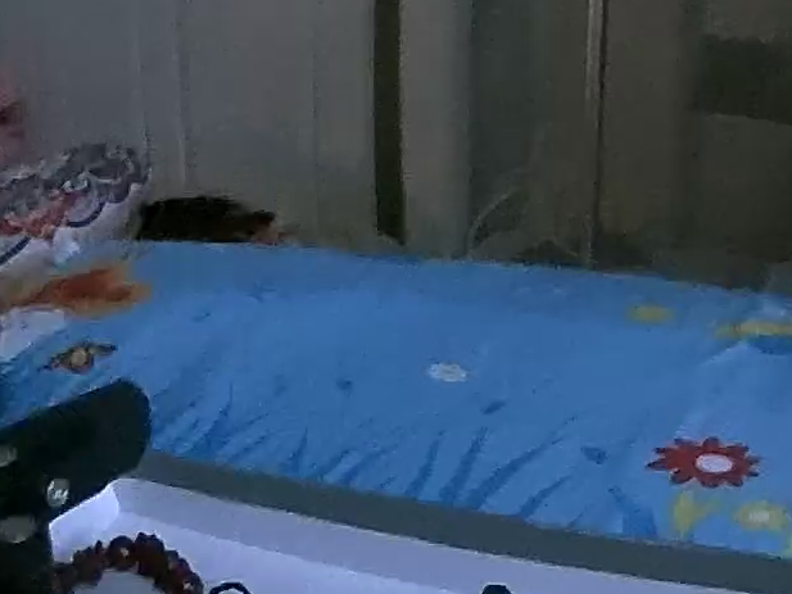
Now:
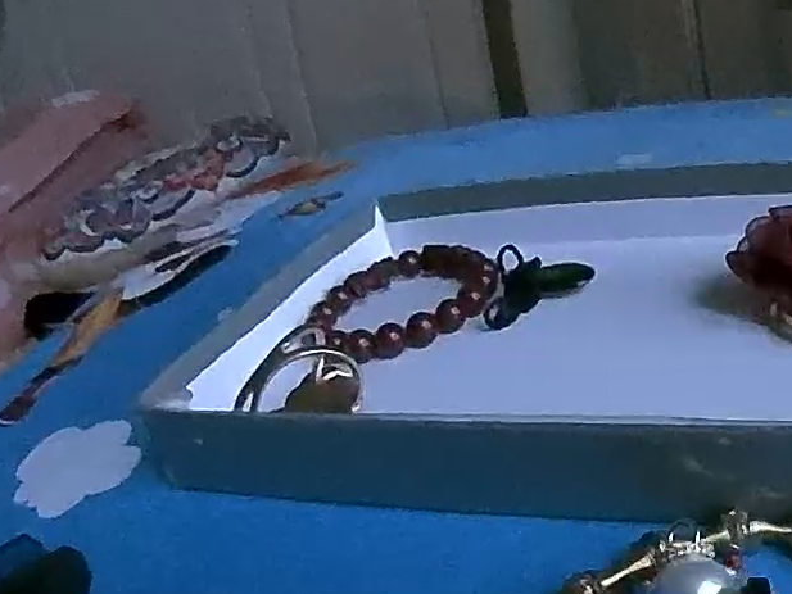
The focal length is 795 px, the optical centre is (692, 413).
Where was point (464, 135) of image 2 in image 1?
[277, 272]
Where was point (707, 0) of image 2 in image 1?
[618, 89]
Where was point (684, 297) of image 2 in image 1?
out of view
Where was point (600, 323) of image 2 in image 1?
out of view
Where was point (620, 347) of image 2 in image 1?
out of view
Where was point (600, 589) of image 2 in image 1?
out of view
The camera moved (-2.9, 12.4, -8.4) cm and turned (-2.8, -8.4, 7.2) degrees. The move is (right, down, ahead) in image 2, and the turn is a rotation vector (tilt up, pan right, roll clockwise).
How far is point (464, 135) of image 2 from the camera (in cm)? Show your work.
Match in image 1: (277, 272)
Lens distortion: too large to triangulate
Depth ≈ 53.9 cm
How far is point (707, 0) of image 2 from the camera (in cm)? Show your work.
Match in image 1: (618, 89)
Lens distortion: too large to triangulate
Depth ≈ 91.1 cm
